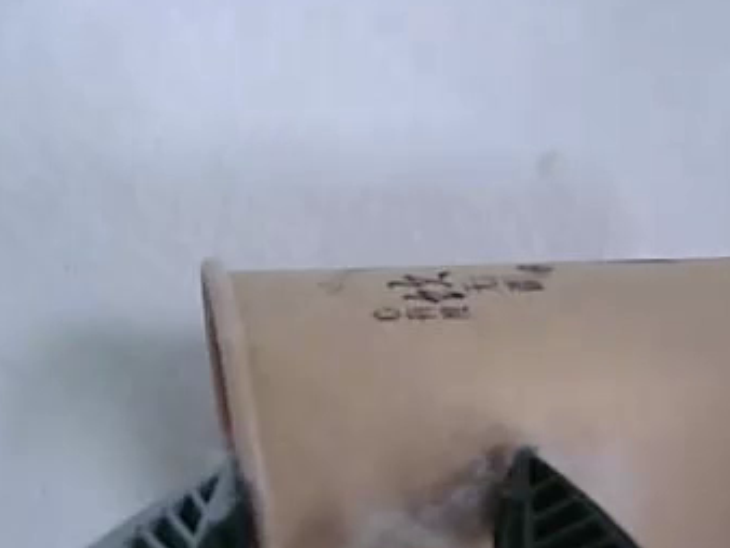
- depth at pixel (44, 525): 0.168 meters
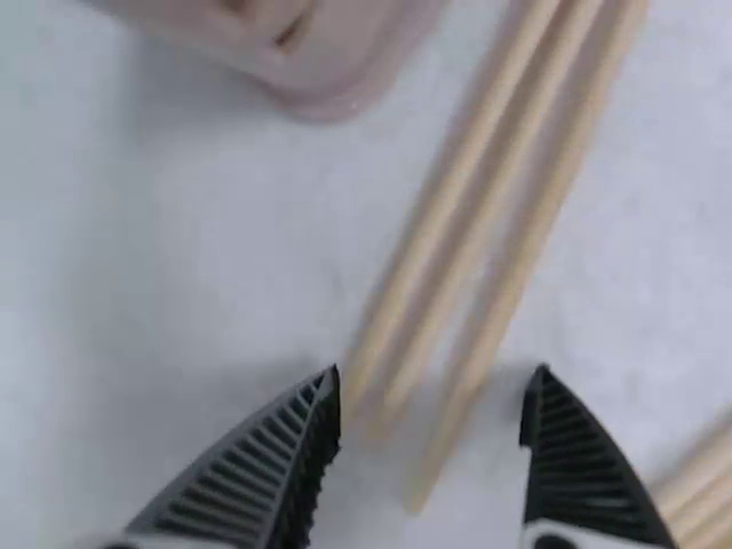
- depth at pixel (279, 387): 0.148 meters
